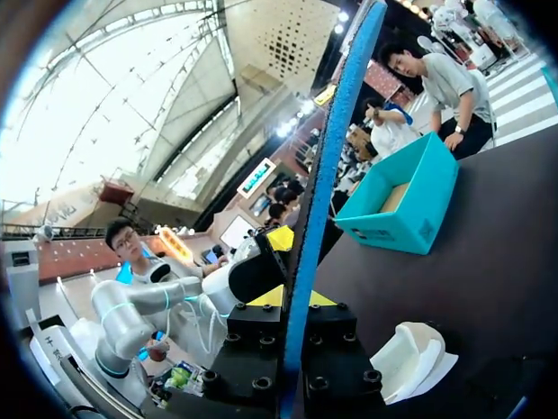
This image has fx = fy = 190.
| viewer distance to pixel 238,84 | 567 cm. |
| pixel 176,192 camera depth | 637 cm. |
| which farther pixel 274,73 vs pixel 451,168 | Pixel 274,73. |
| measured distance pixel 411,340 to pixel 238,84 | 744 cm. |
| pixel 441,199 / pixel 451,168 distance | 12 cm. |
